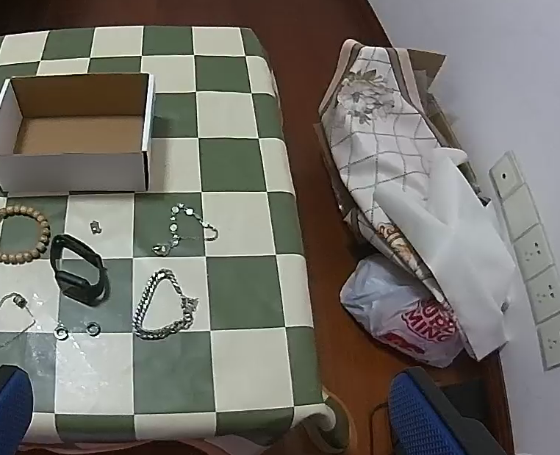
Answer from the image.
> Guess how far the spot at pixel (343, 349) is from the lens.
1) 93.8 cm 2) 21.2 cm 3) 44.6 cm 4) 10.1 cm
1
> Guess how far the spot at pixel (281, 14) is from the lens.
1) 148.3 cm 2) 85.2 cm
1
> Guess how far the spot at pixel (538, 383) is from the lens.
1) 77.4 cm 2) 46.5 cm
1
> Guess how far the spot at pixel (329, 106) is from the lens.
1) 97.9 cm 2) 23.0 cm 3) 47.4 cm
1
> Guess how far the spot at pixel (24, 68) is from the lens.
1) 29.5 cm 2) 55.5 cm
2
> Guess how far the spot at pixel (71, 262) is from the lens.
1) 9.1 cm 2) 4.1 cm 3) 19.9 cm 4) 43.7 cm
4
